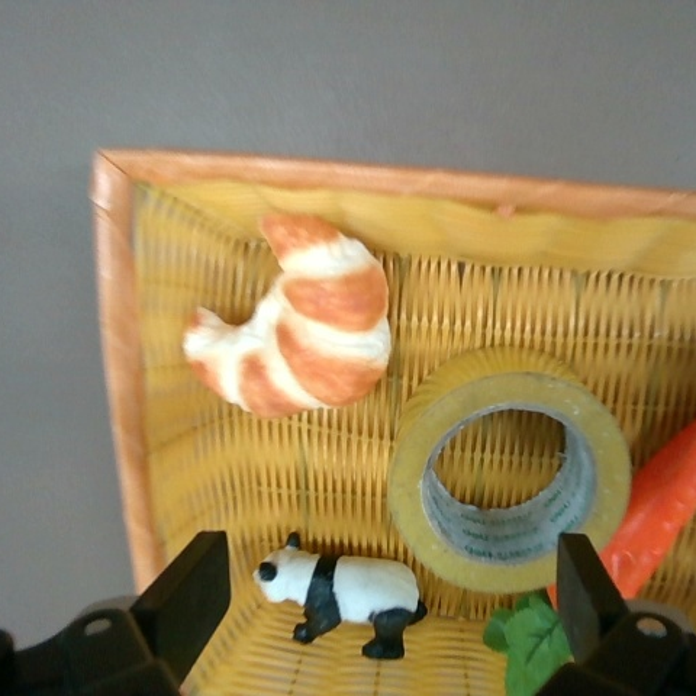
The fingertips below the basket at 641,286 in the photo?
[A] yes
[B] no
A
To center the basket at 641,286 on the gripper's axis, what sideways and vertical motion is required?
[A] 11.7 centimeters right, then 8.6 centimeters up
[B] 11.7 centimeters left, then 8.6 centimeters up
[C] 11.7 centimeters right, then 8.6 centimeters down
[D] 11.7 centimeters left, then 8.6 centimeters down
A
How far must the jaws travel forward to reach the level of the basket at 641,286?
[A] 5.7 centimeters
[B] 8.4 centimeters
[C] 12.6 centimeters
C
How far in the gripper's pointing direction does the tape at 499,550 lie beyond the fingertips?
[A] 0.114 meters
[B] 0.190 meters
A
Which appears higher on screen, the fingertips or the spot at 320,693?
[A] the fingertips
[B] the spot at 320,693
A
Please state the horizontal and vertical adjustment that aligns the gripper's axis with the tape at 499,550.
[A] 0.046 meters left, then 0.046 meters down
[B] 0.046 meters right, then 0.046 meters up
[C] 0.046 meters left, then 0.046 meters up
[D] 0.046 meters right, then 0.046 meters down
D
